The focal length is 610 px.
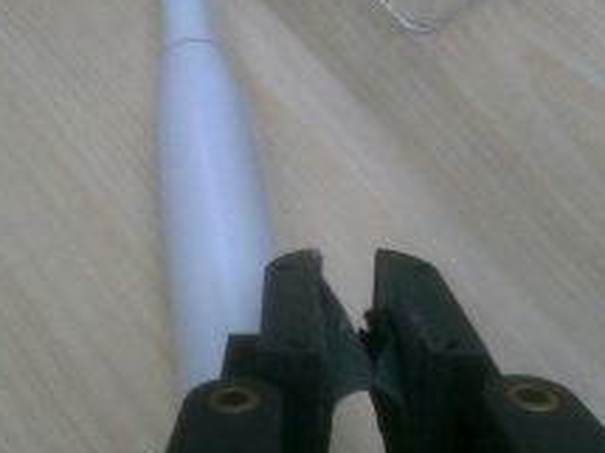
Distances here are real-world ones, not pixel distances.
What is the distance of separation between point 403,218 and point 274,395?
0.091 metres

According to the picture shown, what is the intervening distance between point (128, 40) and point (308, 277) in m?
0.110

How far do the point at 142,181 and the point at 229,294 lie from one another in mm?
54

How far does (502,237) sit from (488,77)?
0.047 meters

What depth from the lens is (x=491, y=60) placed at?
174mm

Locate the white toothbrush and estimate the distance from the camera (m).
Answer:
(212,187), 0.143 m

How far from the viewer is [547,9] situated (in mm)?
181

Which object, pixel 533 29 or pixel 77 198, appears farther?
pixel 533 29

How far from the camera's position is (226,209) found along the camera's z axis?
0.452 feet

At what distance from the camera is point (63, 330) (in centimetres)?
14.1

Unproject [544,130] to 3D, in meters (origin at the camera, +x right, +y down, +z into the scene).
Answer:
(0.065, -0.025, 0.166)

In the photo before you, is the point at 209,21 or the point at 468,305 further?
the point at 209,21

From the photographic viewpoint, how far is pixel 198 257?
0.129 meters

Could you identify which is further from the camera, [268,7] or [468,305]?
[268,7]

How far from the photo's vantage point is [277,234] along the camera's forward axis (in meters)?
0.152

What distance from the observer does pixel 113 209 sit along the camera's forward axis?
0.503ft

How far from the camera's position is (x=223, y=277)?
0.120 metres

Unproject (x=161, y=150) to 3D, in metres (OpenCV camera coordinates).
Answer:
(-0.035, -0.019, 0.154)
